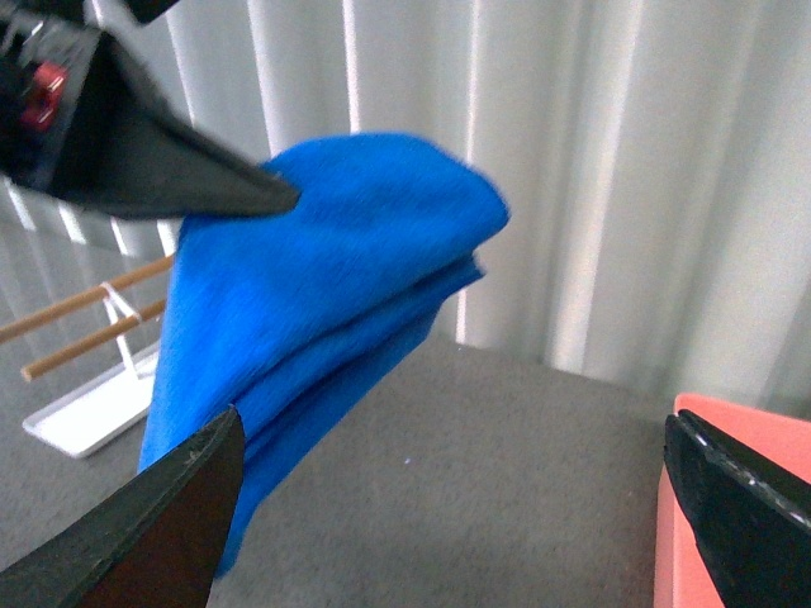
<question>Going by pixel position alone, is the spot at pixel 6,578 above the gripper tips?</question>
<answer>no</answer>
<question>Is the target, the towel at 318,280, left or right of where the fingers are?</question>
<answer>left</answer>
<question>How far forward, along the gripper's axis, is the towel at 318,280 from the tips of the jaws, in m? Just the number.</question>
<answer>0.084</answer>
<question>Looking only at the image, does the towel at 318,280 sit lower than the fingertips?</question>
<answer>no</answer>
